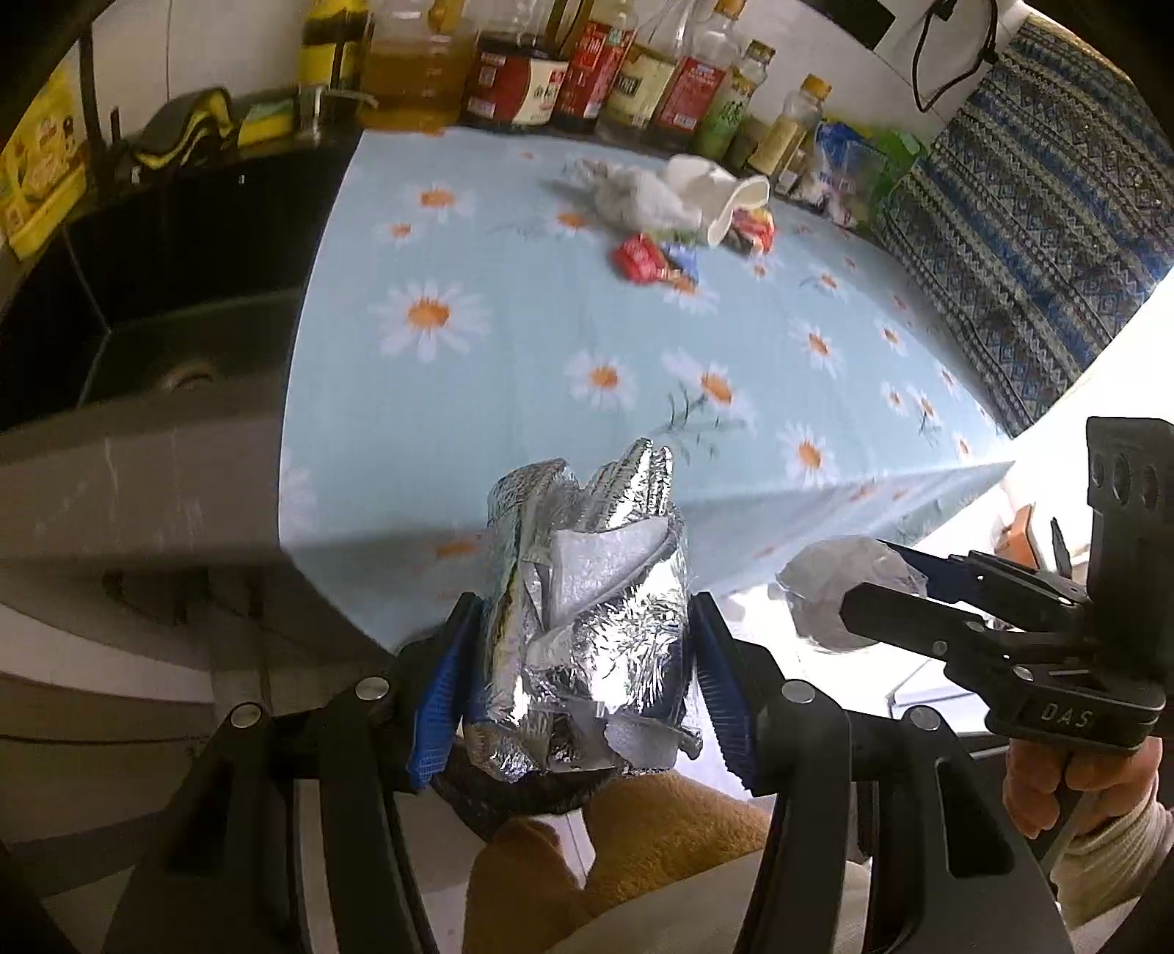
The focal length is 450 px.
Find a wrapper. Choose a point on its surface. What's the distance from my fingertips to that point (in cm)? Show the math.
Where the fingertips would meet: at (588, 608), depth: about 13.1 cm
Wrapper: at (585, 664), depth: about 8.4 cm
Forward = object depth - fingertip depth = 8.4 - 13.1 = -4.7 cm
Right of the fingertips: about -0.1 cm
Down from the fingertips: about -0.1 cm
Total distance = sqrt(forward^2 + right^2 + down^2) = sqrt((-4.7)^2 + (-0.1)^2 + (-0.1)^2) = 4.7 cm
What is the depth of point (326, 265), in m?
0.219
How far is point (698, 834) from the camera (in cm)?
30.7
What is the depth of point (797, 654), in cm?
120.6
